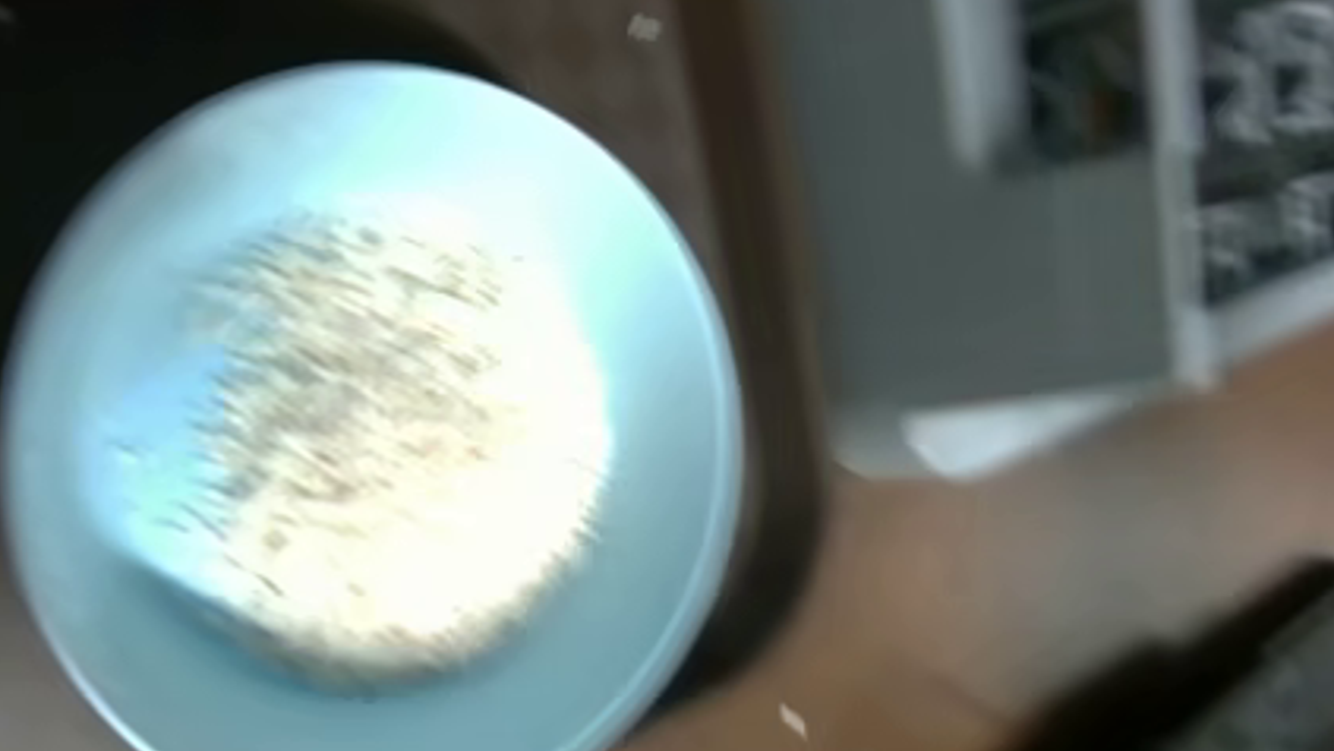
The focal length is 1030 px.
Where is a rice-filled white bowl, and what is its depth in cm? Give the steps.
Location: (345, 140)
Edge pixels: (36, 282), (704, 616)
Span in the image = sqrt((704 - 36)^2 + (616 - 282)^2) = 747 px
Actual span: about 12.1 cm
Depth = focal length * actual span / span in the image = 1030 * 12.1 / 747 = 16.7 cm
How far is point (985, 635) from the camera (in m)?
0.323
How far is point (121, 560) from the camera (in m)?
0.170
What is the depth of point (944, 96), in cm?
21.5
